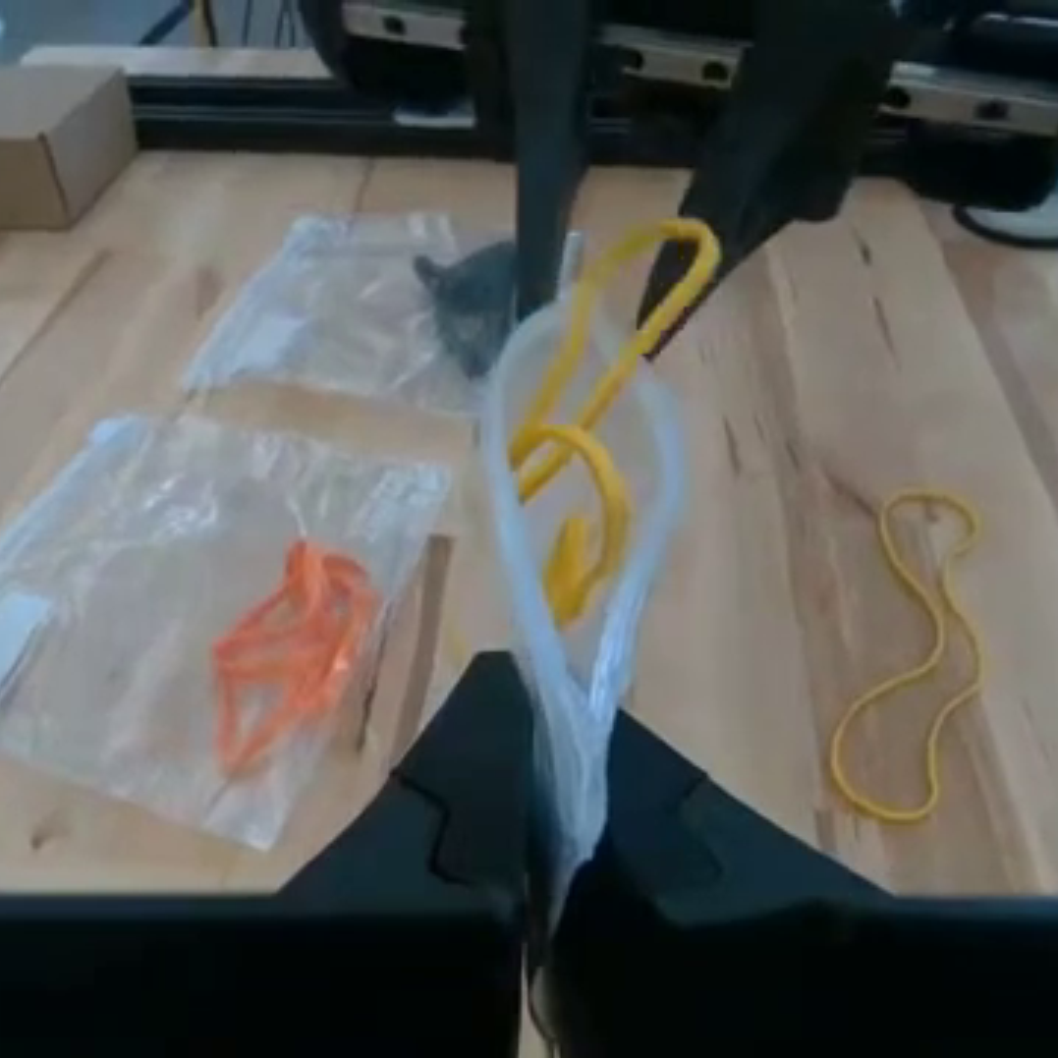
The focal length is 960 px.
Which is the closer of the two, the orange scrap at pixel (x=290, y=646) or the box at pixel (x=1, y=148)? the orange scrap
Please compute the straight-line distance between the box at pixel (x=1, y=148) and the orange scrap at pixel (x=290, y=646). Roughly is fine. 355mm
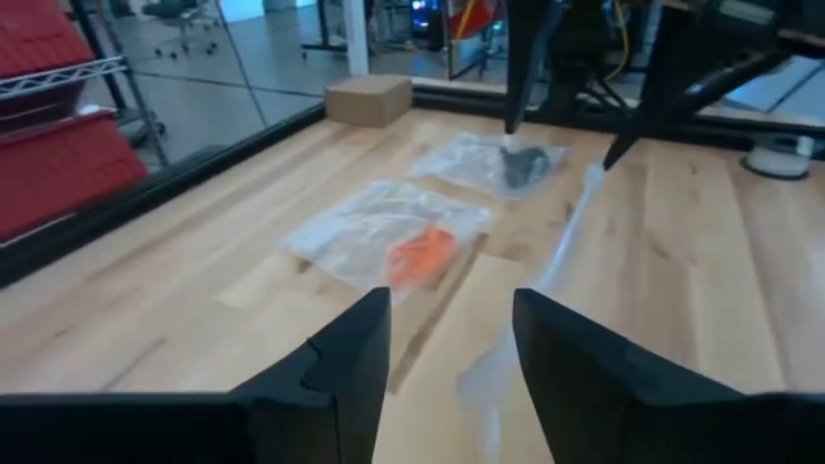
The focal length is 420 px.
Which is the closer of the two, the orange scrap at pixel (x=419, y=257) or the box at pixel (x=368, y=102)? the orange scrap
Please compute the straight-line distance between the orange scrap at pixel (x=419, y=257) and the box at pixel (x=368, y=102). Roughly is fine. 354mm
